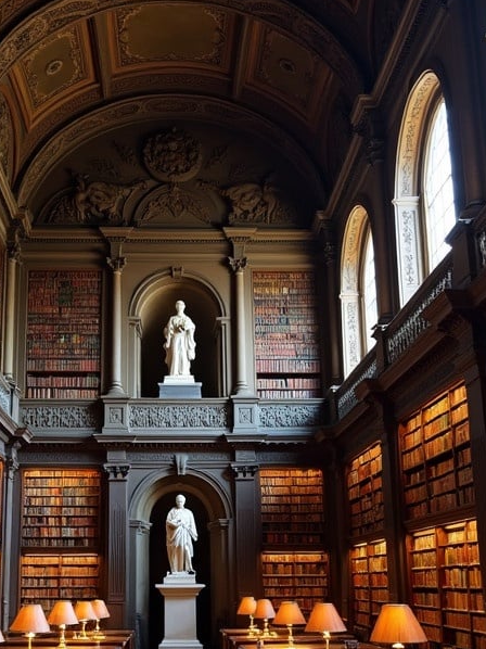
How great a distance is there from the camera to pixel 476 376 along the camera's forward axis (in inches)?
318

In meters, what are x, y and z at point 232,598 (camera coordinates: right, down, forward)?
(-0.17, 4.58, 14.50)

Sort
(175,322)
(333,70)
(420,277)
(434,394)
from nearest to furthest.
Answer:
1. (434,394)
2. (420,277)
3. (333,70)
4. (175,322)

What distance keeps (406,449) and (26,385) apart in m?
7.29

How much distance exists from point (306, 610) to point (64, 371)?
5894mm

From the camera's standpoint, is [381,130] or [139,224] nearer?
[381,130]

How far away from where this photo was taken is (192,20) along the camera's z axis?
15.0m

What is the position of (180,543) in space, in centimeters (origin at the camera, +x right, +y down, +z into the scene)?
(-106, 371, 1472)

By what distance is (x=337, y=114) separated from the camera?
15.0 m

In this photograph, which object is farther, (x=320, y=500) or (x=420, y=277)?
(x=320, y=500)

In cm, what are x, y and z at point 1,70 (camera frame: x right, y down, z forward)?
(-353, -372, 1287)

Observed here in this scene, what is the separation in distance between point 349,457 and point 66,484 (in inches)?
193

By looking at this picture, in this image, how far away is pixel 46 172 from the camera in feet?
53.6

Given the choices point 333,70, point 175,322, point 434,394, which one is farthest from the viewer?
point 175,322

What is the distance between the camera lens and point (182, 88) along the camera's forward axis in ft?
54.2

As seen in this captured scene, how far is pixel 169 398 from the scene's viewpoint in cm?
1547

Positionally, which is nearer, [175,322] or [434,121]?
[434,121]

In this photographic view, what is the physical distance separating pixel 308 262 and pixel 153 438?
441cm

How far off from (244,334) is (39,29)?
6.15 m

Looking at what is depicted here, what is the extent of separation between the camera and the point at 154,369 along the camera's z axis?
57.9 ft

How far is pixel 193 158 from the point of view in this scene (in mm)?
16873

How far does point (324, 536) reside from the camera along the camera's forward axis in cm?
1496

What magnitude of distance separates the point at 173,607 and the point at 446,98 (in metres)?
9.33
